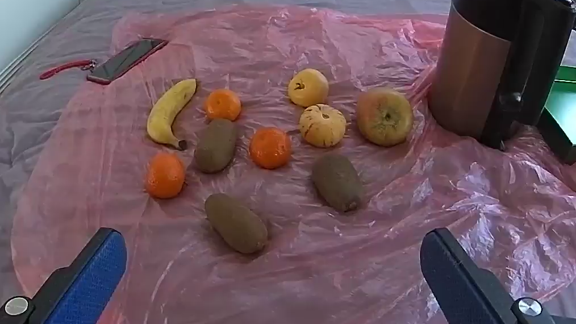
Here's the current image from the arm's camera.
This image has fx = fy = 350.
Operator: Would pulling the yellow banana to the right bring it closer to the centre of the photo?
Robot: Yes.
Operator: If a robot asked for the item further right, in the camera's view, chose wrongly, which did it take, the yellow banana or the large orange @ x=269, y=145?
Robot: The yellow banana.
